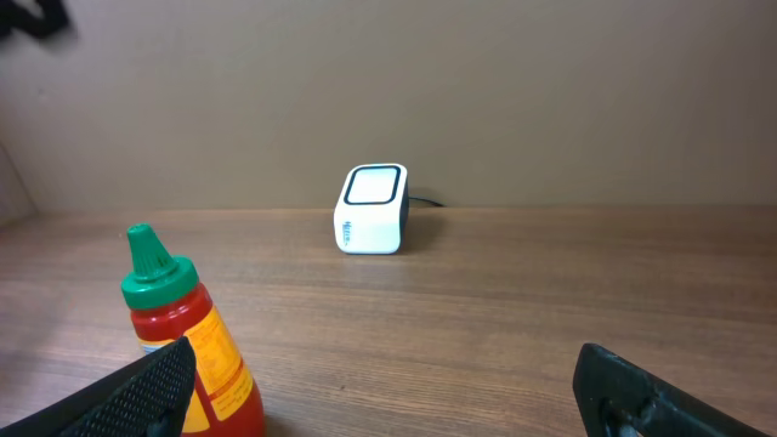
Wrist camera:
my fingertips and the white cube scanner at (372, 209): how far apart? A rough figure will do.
16 inches

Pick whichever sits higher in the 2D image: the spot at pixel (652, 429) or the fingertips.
the fingertips

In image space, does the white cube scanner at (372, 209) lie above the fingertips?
yes

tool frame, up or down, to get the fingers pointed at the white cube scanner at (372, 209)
down

